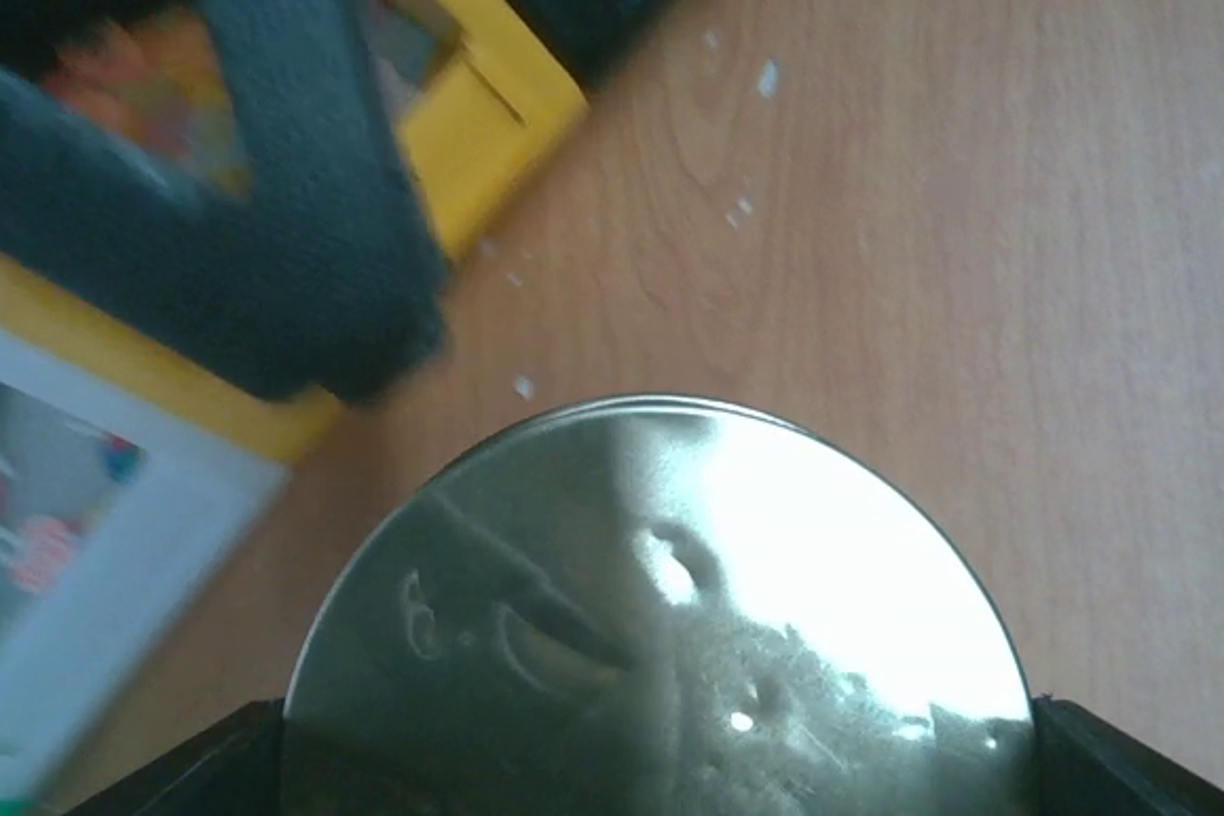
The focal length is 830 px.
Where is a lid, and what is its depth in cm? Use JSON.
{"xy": [656, 690], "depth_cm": 8.9}
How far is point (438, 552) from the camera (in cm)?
9.1
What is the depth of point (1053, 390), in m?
0.20
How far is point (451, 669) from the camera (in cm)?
9.0
